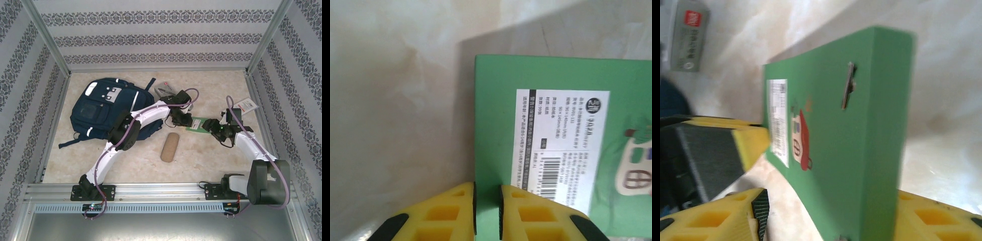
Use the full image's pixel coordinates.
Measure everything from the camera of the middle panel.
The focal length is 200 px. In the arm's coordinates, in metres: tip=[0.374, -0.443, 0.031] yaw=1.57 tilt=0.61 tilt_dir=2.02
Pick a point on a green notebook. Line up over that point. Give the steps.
Green notebook: at (551, 76)
Where the gripper would land: (489, 194)
Offset right in the image ≈ 0.019 m
Offset up in the image ≈ 0.054 m
Image right, in the arm's axes = (cos(yaw), sin(yaw)) = (cos(1.57), sin(1.57)) = (0.001, 1.000)
Image up, in the arm's axes = (-sin(yaw), cos(yaw)) = (-1.000, 0.001)
Move = offset right × image right + offset up × image up = 0.019 × (0.001, 1.000) + 0.054 × (-1.000, 0.001) = (-0.054, 0.019) m
Target = tip + move = (0.374, -0.443) + (-0.054, 0.019) = (0.320, -0.424) m
Length of the move = √((-0.054)² + 0.019²) = 0.057 m
Lined up to begin with (within 0.02 m)? 0.057 ≥ 0.02, so no
